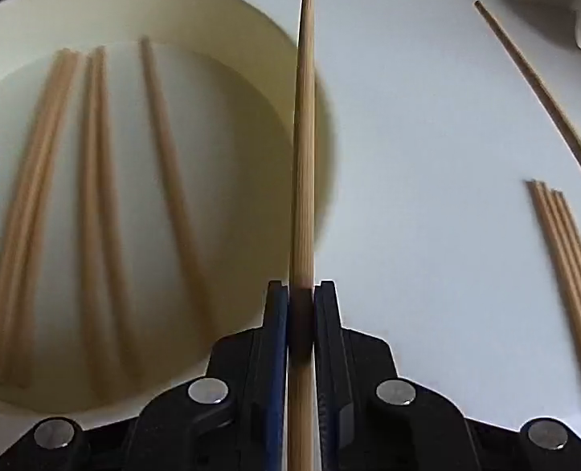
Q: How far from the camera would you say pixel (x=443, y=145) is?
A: Along the camera's viewing axis, pixel (x=443, y=145) is 33.8 cm out.
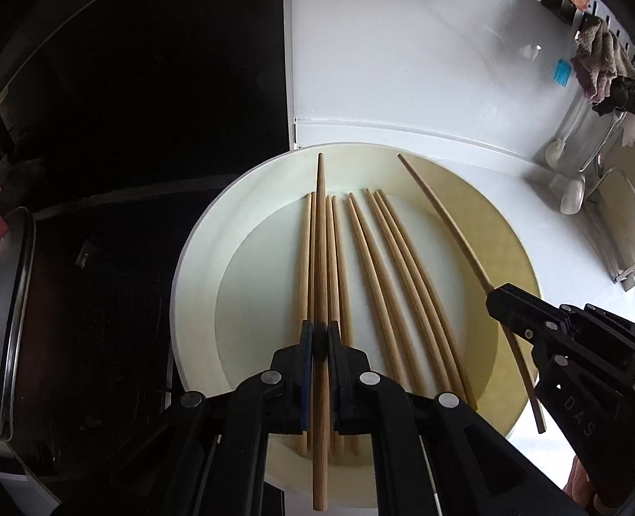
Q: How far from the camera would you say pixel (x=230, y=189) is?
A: Along the camera's viewing axis, pixel (x=230, y=189) is 19.2 cm out.
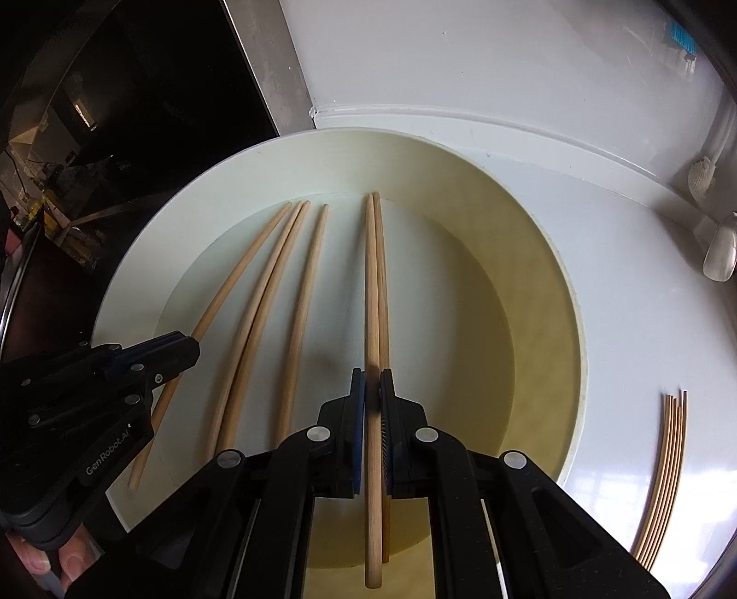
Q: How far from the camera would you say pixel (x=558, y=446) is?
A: Along the camera's viewing axis, pixel (x=558, y=446) is 7.9 cm out.
